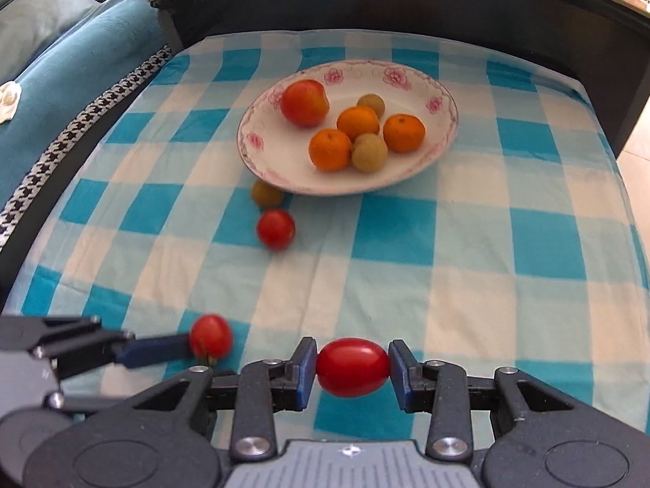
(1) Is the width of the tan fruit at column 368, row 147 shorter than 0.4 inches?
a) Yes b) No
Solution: b
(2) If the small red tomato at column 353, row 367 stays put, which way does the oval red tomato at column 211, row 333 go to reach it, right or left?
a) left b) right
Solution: b
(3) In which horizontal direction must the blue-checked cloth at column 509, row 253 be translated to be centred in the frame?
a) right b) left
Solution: b
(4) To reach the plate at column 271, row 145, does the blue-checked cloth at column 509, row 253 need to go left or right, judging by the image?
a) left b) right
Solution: a
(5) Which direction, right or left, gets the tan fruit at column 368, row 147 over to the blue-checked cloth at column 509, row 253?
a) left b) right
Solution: b
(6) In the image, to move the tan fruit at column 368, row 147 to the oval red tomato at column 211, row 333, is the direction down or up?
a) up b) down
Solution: b
